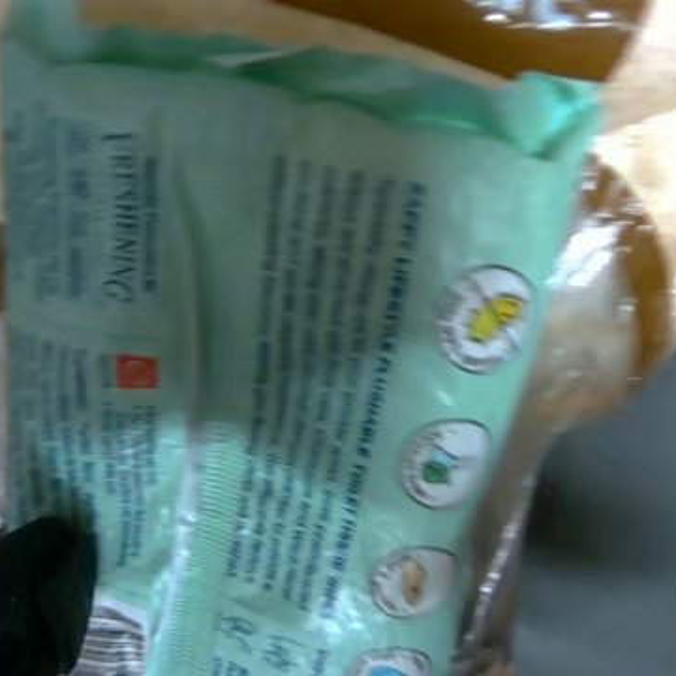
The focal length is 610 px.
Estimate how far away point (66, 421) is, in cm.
8.2
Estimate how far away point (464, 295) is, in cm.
7.7
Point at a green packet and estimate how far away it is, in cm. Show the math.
Pixel: (290, 209)
Endpoints: (10, 327), (515, 406)
Apparent size = √((515 − 10)² + (406 − 327)²) = 511 px
Actual size ≈ 6.8 cm
Distance from the camera = focal length × actual size ÷ apparent size = 610 × 6.8 ÷ 511 = 8.1 cm
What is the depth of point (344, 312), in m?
0.077
